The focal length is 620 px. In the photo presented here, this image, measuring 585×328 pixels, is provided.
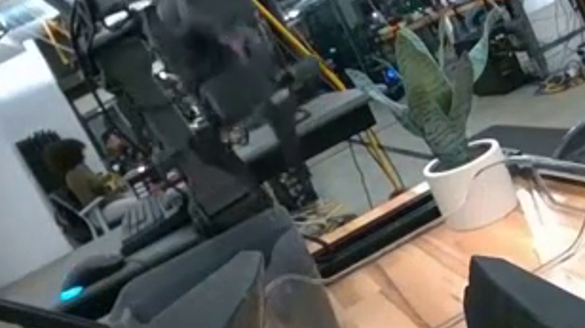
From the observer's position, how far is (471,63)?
26.52 inches

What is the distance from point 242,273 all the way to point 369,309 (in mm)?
549

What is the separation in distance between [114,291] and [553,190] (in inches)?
26.78

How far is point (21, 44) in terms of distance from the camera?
4619 millimetres

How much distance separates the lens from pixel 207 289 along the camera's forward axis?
8.9cm

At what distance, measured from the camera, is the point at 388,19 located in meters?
4.568

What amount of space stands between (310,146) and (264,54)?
24.05 inches

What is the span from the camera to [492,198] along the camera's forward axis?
0.684 metres

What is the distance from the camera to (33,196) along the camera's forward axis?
4.589 metres

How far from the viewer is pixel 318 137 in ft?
3.683

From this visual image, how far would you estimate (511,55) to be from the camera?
408.2cm

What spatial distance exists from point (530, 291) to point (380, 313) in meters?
0.531

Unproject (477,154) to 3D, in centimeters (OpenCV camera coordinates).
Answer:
(22.0, -1.1, 71.8)

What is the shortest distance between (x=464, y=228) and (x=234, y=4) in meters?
0.379

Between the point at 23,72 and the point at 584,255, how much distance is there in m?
4.708

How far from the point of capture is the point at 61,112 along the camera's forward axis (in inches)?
182.52

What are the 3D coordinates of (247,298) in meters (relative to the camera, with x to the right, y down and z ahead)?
(-0.006, 0.019, 0.085)

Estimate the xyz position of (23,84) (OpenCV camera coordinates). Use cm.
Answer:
(-197.3, -58.8, 459.0)
